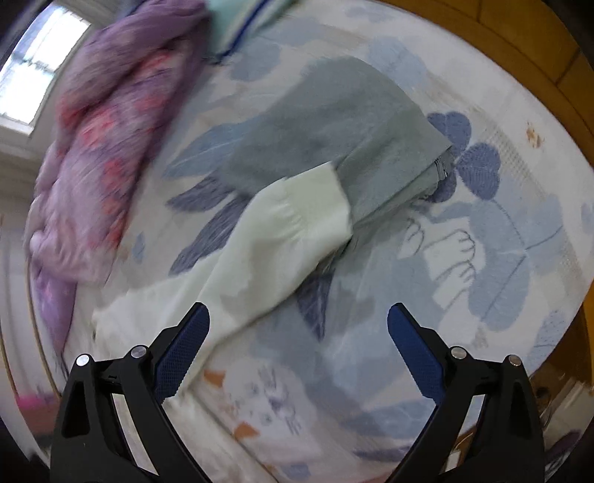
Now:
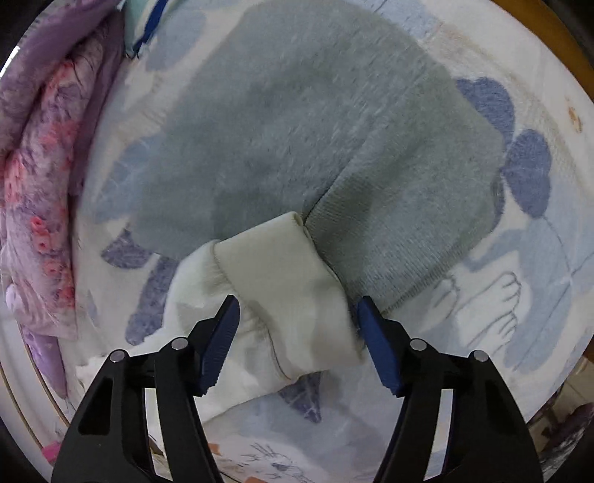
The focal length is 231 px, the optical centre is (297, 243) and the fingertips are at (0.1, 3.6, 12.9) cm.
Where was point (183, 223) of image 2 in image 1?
[263, 172]
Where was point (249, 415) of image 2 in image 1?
[267, 329]
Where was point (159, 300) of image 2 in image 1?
[218, 233]
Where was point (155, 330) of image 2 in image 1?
[210, 254]
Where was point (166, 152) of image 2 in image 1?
[263, 132]
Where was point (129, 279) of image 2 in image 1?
[191, 220]
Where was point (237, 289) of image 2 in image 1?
[294, 202]
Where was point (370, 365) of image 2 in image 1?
[365, 278]
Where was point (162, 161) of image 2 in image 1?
[258, 136]
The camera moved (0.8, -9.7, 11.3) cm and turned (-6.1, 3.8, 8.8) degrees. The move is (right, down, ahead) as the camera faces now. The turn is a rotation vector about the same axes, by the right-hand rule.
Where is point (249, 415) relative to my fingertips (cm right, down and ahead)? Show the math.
In image 1: (267, 329)
Lens distortion: too large to triangulate
Depth ≈ 20.3 cm
Right of the camera ≈ -5.4 cm
Down from the camera ≈ 19.6 cm
Offset = (right, down, depth) − fingertips = (-5.4, 19.6, 20.3) − (0.1, 3.6, 12.9) = (-5.5, 16.0, 7.4) cm
Between the fingers? no
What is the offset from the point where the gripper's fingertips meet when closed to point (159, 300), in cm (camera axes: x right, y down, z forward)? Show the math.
In image 1: (218, 233)
Lens distortion: too large to triangulate
Depth ≈ 22.6 cm
Right of the camera ≈ -16.0 cm
Down from the camera ≈ 6.7 cm
Offset = (right, down, depth) − fingertips = (-16.0, 6.7, 22.6) − (0.1, 3.6, 12.9) = (-16.1, 3.1, 9.7) cm
Between the fingers? no
